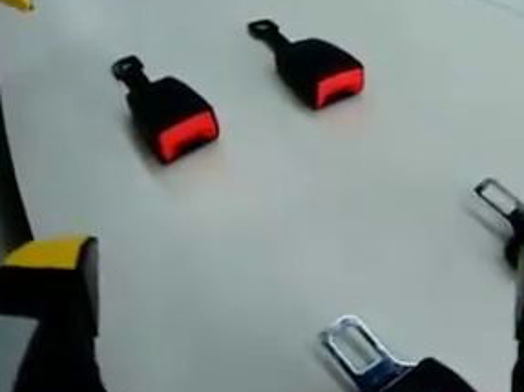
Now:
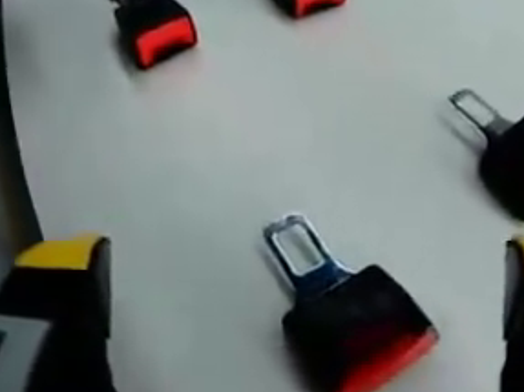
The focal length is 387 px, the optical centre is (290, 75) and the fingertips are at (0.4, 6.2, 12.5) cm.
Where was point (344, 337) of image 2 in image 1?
out of view
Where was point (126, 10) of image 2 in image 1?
[137, 94]
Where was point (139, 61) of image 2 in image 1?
[161, 154]
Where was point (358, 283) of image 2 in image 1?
[418, 375]
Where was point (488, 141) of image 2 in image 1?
[513, 228]
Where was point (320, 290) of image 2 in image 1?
[382, 386]
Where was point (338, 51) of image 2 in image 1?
[360, 143]
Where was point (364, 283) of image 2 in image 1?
[423, 375]
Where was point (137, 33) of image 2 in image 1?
[159, 128]
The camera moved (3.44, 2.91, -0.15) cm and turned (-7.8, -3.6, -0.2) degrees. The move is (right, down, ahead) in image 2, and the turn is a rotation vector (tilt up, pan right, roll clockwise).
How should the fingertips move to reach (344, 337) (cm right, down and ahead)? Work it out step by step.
Match in image 1: out of view, so can't triangulate
Estimated depth ≈ 11.5 cm
Right of the camera ≈ 2.0 cm
Down from the camera ≈ 9.5 cm
From the fingertips = (right, down, depth) − fingertips = (2.0, 9.5, 11.5) − (0.4, 6.2, 12.5) = (1.6, 3.3, -1.0) cm
Is that point where the fingertips would close? no
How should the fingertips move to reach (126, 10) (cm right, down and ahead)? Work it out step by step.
Match in image 1: (137, 94)
Lens distortion: too large to triangulate
Estimated depth ≈ 27.7 cm
Right of the camera ≈ -12.6 cm
Down from the camera ≈ -5.1 cm
From the fingertips = (right, down, depth) − fingertips = (-12.6, -5.1, 27.7) − (0.4, 6.2, 12.5) = (-13.0, -11.3, 15.2) cm
Is that point where the fingertips would close? no
